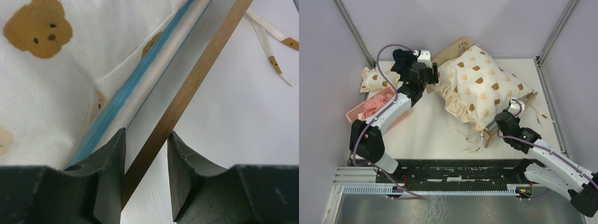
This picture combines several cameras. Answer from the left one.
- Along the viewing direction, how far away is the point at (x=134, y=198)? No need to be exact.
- In camera coordinates, the point at (x=134, y=198) has a depth of 11 inches.
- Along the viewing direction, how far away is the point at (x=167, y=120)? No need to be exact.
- In camera coordinates, the point at (x=167, y=120) has a depth of 5 inches.
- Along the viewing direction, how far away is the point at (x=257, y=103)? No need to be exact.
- In camera coordinates, the point at (x=257, y=103) has a depth of 11 inches.
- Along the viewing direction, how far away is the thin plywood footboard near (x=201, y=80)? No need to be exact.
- In camera coordinates, the thin plywood footboard near (x=201, y=80) has a depth of 5 inches.
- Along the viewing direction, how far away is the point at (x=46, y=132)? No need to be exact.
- In camera coordinates, the point at (x=46, y=132) has a depth of 5 inches.
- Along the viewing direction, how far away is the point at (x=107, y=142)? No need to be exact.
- In camera coordinates, the point at (x=107, y=142) has a depth of 4 inches.
